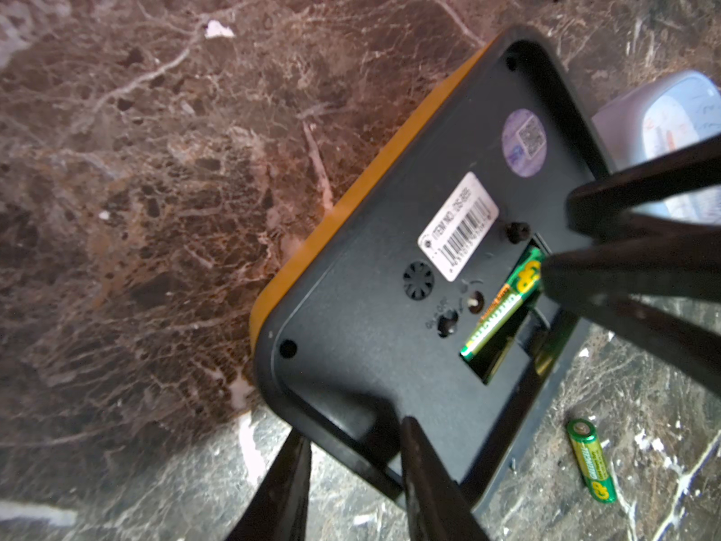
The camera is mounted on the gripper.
- What's the spatial distance between the surface at column 422, row 340 and the surface at column 501, row 426? Give it in inches. Roughly is fine. Answer in a sentence.
- The straight-line distance between the surface at column 422, row 340 and the surface at column 501, row 426 is 2 inches.
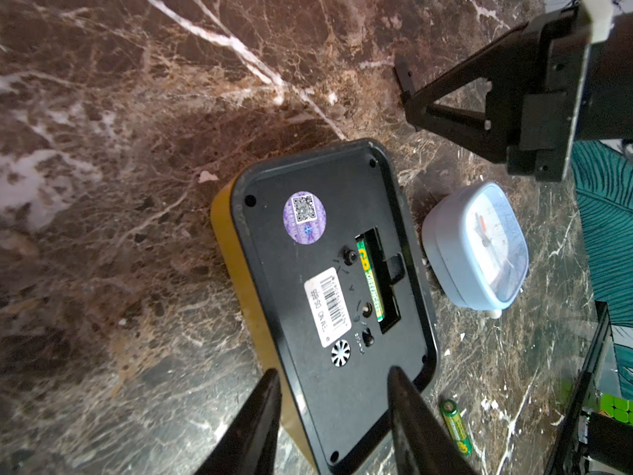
- What's the spatial distance between the surface at column 527, row 107 and the surface at column 118, row 359? Give it in inches. Roughly is fine. Answer in a sentence.
- The straight-line distance between the surface at column 527, row 107 and the surface at column 118, row 359 is 8 inches.
